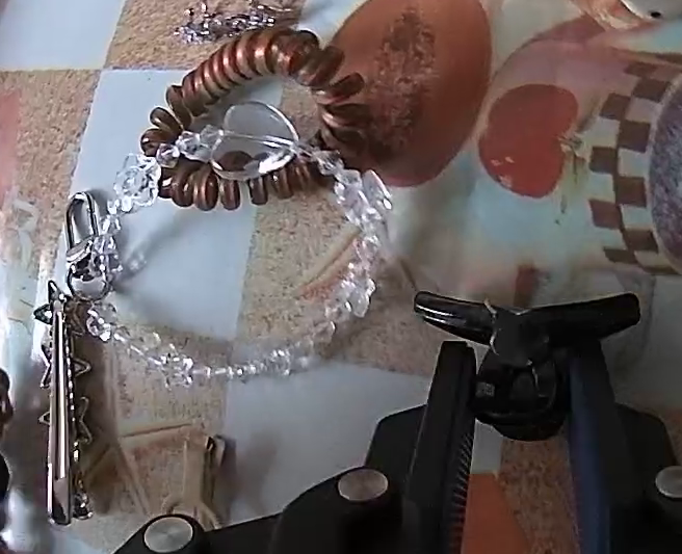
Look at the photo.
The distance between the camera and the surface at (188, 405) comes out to 15.3 cm.
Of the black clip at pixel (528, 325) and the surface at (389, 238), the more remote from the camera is the surface at (389, 238).
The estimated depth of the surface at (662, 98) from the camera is 12.4 cm.
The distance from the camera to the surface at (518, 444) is 12.7 cm.
